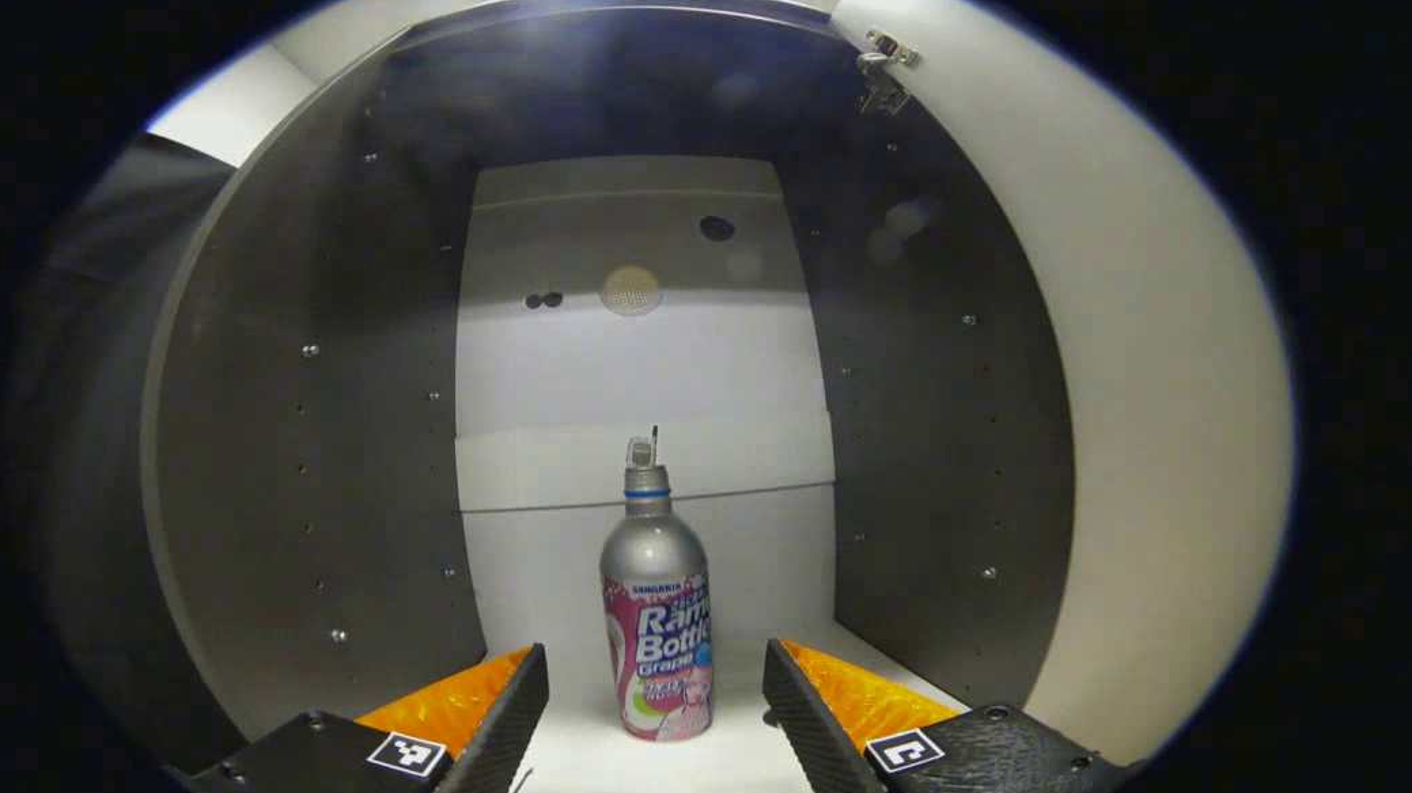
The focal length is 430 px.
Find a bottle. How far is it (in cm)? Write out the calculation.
Position in the image: (657, 619)
Endpoints: (602, 592), (708, 582)
Span in the image = sqrt((708 - 602)^2 + (592 - 582)^2) = 106 px
Real span: about 5.5 cm
Distance from the camera = focal length * real span / span in the image = 430 * 5.5 / 106 = 22.3 cm
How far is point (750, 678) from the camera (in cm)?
29.4
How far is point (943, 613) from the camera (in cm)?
22.6
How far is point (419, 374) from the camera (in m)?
0.285
